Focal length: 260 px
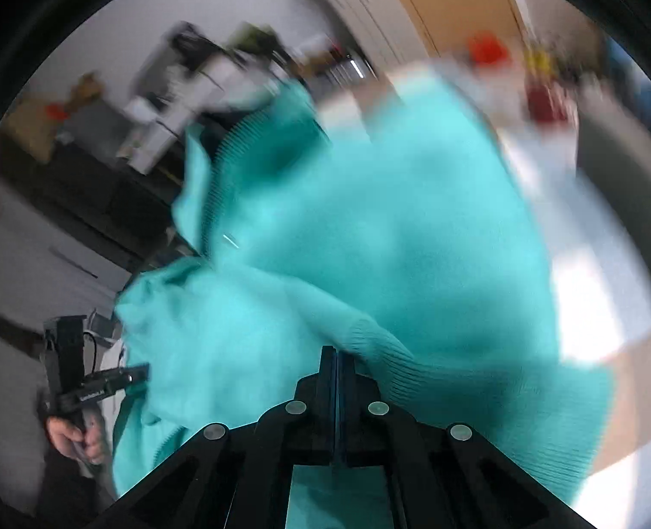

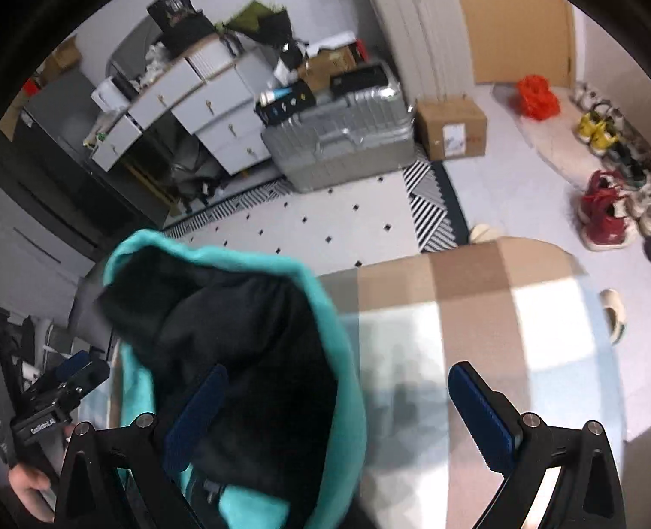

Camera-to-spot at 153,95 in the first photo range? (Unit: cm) Approximately 98.3 centimeters.
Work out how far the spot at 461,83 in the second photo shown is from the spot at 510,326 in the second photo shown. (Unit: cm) Looks like 92.6 centimeters.
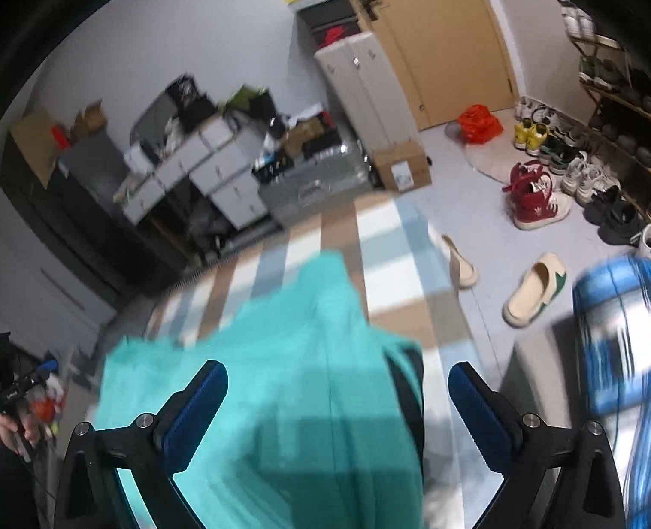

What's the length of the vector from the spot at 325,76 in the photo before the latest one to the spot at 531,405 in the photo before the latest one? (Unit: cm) Estimated: 87.9 centimeters.
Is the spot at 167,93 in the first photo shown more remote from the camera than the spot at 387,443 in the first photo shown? Yes
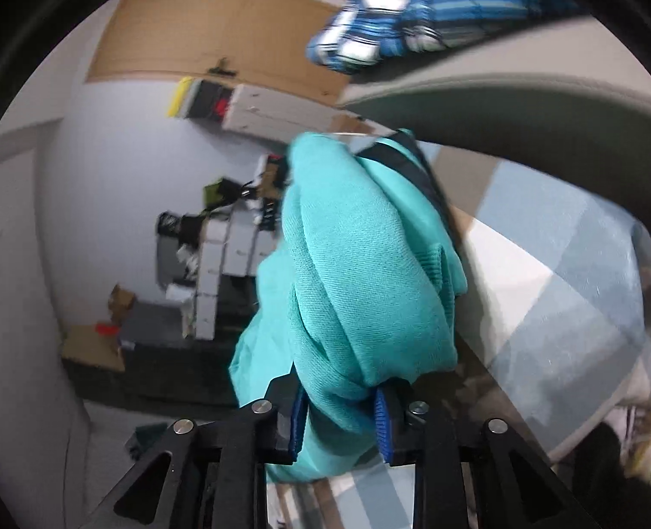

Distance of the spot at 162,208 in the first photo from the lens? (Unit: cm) About 158.6 centimeters.
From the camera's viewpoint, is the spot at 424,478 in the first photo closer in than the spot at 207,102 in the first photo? Yes
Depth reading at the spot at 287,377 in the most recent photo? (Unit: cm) Approximately 9.3 centimeters.
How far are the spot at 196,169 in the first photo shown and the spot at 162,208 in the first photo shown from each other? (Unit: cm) I'd say 150.2 centimeters.
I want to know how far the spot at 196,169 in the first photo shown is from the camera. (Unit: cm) The spot at 196,169 in the first photo shown sits about 42.0 centimeters away.
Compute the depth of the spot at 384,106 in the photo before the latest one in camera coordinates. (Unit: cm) Looks like 95.2 centimeters.
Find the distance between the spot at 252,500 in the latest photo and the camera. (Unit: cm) About 3.9 centimeters from the camera.
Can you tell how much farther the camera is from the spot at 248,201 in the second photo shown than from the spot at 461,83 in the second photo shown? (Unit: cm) 45.1 centimeters behind.
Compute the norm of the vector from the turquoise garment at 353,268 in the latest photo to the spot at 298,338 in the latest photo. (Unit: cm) Looks like 3.0 centimeters.
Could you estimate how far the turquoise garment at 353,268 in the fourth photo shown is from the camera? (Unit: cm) Depth: 8.6 centimeters.
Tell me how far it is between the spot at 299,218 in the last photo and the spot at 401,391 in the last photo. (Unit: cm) Around 7.5 centimeters.
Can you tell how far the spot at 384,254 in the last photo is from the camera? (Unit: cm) I'd say 8.5 centimeters.
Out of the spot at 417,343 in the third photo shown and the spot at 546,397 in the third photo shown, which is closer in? The nearer one is the spot at 546,397 in the third photo shown.
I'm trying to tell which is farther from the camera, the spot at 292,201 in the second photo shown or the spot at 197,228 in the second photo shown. The more distant is the spot at 197,228 in the second photo shown.
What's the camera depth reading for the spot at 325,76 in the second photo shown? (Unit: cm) That's 66.4 centimeters.
